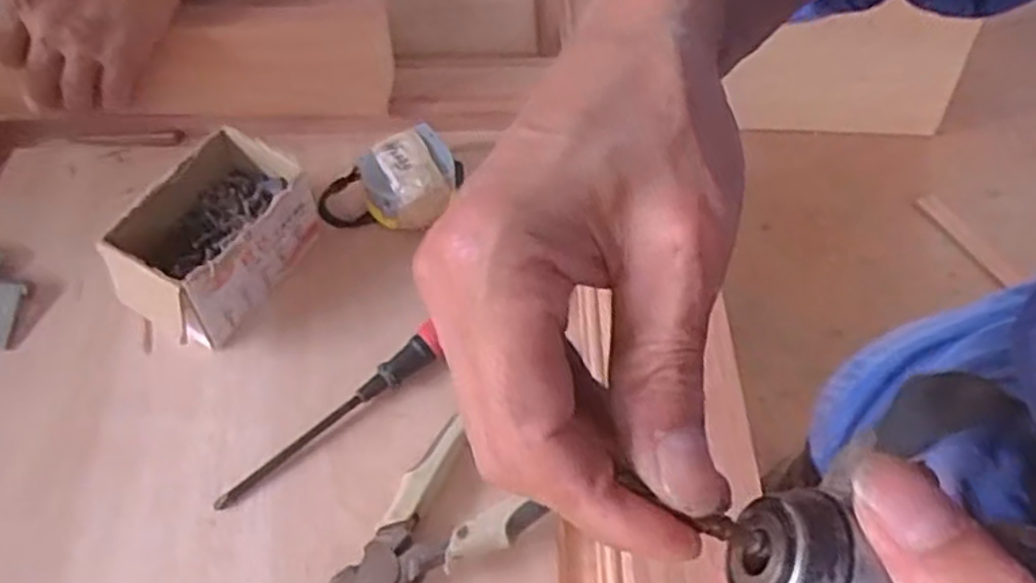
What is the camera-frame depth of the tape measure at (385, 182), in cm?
55.3
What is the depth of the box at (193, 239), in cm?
51.3
